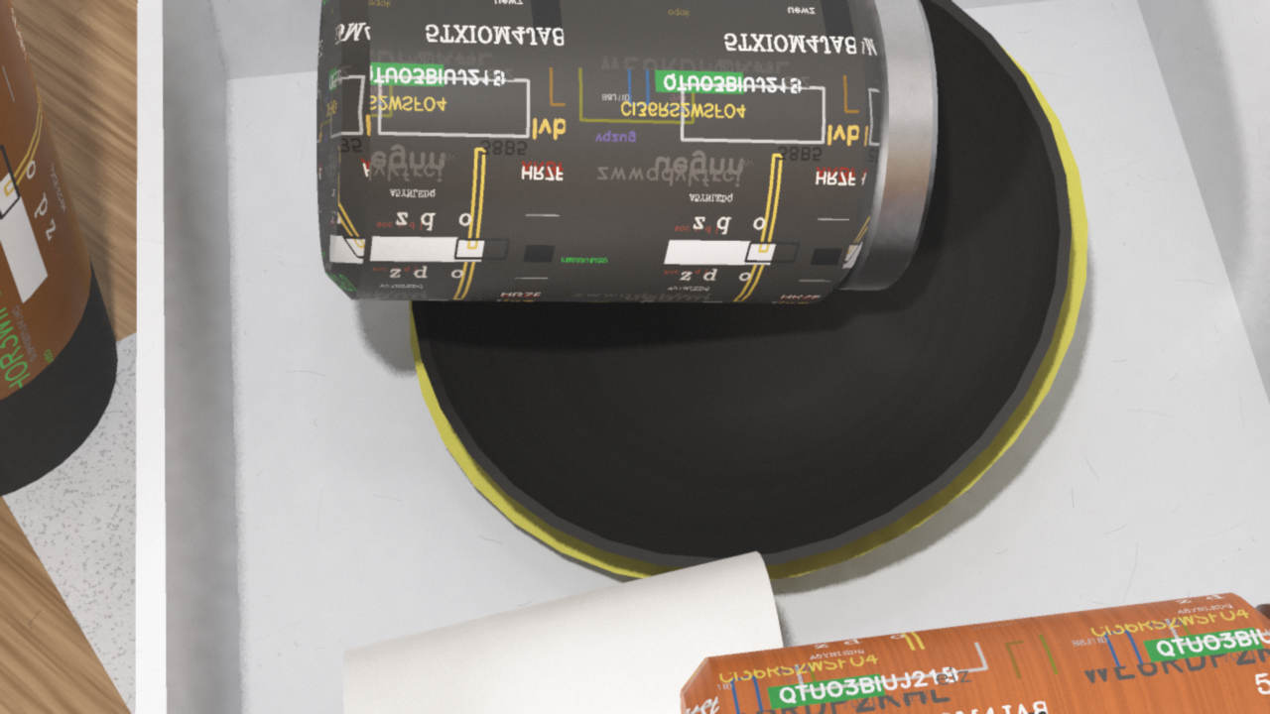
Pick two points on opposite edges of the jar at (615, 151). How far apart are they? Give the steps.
Real size ≈ 15.5 cm
Edges: (317, 151), (936, 151)
Apparent size = 936 - 317 = 619 px
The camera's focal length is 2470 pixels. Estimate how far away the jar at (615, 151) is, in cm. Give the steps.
Distance from the camera = focal length * real size / apparent size = 2470 * 15.5 / 619 = 61.8 cm
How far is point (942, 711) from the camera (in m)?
0.48
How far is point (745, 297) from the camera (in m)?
0.62
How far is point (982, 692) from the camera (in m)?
0.48
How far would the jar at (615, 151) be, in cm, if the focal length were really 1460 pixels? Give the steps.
Distance from the camera = focal length * real size / apparent size = 1460 * 15.5 / 619 = 36.6 cm
